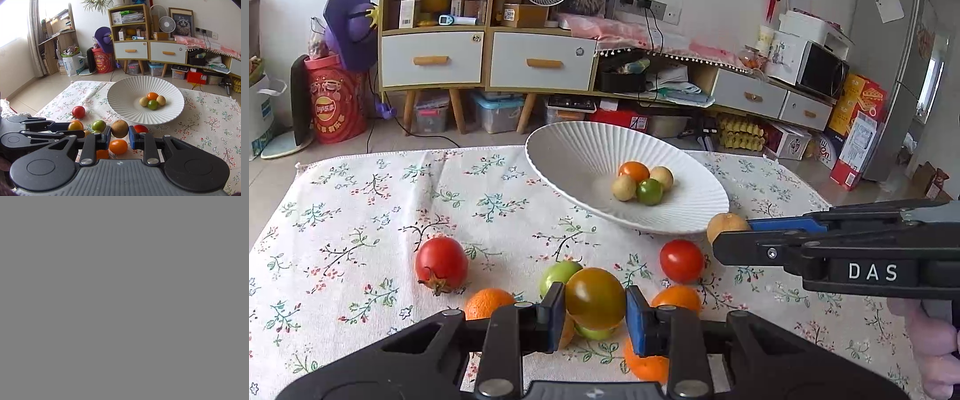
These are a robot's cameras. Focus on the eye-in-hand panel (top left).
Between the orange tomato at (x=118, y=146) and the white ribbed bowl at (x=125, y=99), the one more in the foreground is the orange tomato.
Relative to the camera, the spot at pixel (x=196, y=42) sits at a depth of 754 millimetres.
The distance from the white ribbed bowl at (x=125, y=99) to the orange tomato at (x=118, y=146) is 147 millimetres.
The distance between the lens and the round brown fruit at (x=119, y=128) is 132 millimetres.
